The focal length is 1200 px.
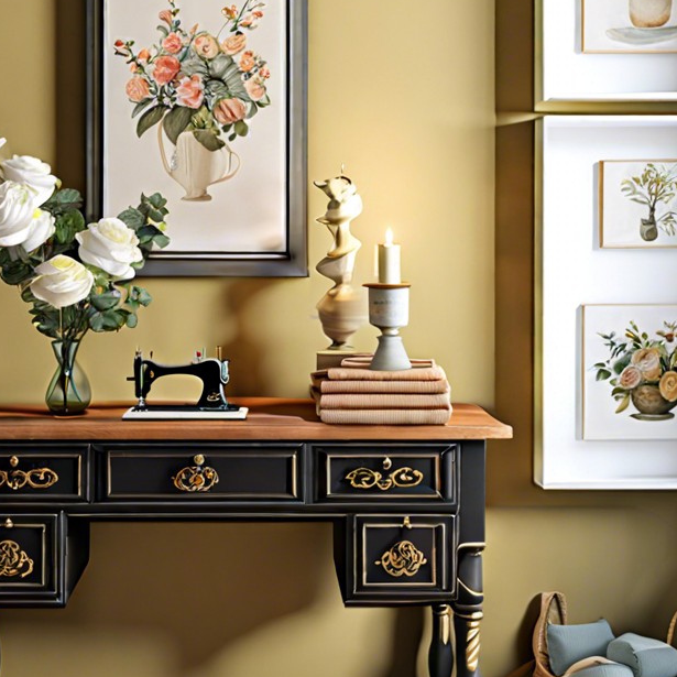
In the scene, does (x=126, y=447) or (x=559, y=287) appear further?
(x=559, y=287)

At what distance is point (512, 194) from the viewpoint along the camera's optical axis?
290 centimetres

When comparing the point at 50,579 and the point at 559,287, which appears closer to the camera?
the point at 50,579

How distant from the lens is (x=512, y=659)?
9.51 ft

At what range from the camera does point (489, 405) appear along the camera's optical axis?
2.90 metres

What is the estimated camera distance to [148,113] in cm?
285

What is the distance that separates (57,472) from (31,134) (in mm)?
893

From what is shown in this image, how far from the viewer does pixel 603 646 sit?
2.80 m

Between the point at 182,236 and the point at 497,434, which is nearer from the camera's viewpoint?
the point at 497,434

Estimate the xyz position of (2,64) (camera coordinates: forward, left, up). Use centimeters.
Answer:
(285, 79, 65)

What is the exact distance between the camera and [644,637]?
9.23 ft

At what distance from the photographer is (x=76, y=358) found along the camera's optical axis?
111 inches

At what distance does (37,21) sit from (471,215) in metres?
1.12

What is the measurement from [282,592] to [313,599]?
8 cm

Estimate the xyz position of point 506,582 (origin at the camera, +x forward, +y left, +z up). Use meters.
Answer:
(2.90, -0.41, -0.59)

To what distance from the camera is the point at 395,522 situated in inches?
95.1

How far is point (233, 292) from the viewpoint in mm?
2873

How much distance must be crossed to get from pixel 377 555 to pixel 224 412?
1.43 feet

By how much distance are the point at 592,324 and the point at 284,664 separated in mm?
1097

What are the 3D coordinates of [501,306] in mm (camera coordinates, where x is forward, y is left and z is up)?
(2908, -391, 76)

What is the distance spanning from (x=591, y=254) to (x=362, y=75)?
0.69 metres
